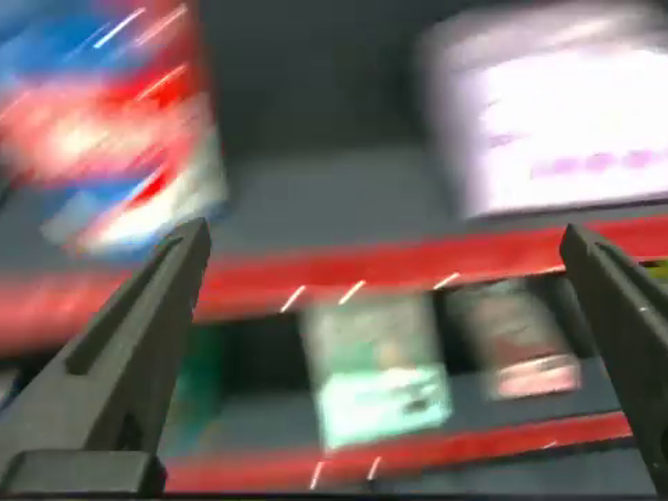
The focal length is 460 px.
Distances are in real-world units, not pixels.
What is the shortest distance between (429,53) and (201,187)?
259 mm

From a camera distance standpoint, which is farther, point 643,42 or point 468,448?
point 468,448

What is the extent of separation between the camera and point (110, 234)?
35.1 cm

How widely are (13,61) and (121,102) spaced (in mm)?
67

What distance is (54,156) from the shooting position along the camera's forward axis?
0.329 metres

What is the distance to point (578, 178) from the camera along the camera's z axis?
355 mm

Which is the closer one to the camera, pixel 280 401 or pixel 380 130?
pixel 380 130

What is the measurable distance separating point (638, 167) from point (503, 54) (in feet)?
0.494

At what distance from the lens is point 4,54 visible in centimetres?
29.7

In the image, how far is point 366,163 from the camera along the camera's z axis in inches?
17.84

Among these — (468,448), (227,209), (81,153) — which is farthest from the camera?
(468,448)

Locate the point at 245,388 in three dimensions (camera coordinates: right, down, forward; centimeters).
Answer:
(-13.5, 21.2, 69.4)

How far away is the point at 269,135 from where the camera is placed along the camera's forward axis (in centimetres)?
50.2

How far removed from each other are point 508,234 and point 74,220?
339 mm

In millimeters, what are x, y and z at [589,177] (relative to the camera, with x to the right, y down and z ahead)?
(204, -58, 354)

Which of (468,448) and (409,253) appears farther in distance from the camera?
(468,448)

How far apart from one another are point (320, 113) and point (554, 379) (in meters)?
0.515

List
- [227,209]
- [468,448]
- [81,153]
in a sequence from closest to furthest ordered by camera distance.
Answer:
[81,153], [227,209], [468,448]

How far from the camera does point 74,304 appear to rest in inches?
14.10

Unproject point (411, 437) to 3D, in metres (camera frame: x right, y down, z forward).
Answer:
(0.107, 0.262, 0.624)

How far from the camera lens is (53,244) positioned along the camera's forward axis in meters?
0.396

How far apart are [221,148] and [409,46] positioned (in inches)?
9.74

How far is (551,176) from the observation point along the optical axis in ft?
1.163
